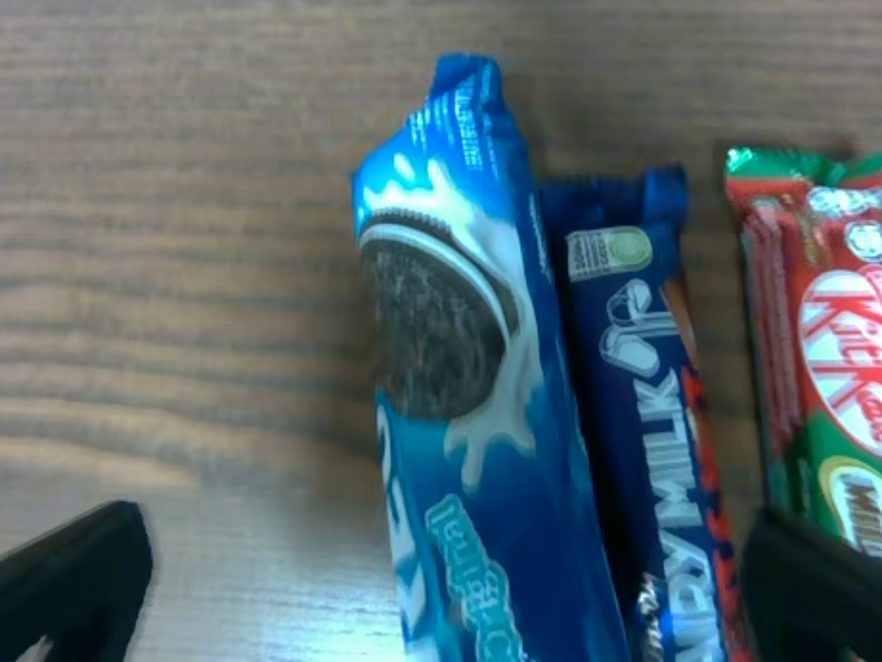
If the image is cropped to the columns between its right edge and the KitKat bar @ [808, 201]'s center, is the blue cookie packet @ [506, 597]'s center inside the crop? no
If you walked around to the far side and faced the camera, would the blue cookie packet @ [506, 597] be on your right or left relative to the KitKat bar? right
